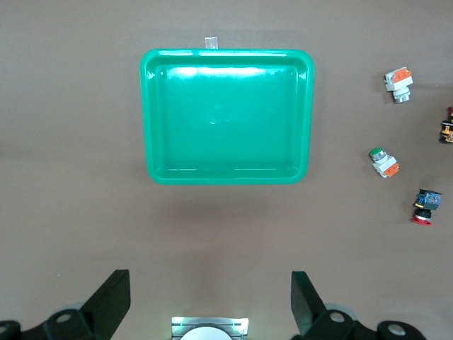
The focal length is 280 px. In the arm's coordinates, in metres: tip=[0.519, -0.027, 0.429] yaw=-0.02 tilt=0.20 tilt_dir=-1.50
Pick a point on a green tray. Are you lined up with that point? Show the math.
Green tray: at (227, 112)
Spot straight below the gripper: (220, 144)
Error right in the image ≈ 0.017 m
Error up in the image ≈ 0.066 m
Image right, in the arm's axes = (cos(yaw), sin(yaw)) = (cos(-0.02), sin(-0.02)) = (1.000, -0.020)
Image up, in the arm's axes = (-sin(yaw), cos(yaw)) = (0.020, 1.000)
Move = error right × image right + error up × image up = 0.017 × (1.000, -0.020) + 0.066 × (0.020, 1.000) = (0.018, 0.066) m
Target = tip + move = (0.519, -0.027) + (0.018, 0.066) = (0.537, 0.039) m
Length of the move = √(0.018² + 0.066²) = 0.068 m
Lined up (within 0.02 m)? 0.068 ≥ 0.02, so no
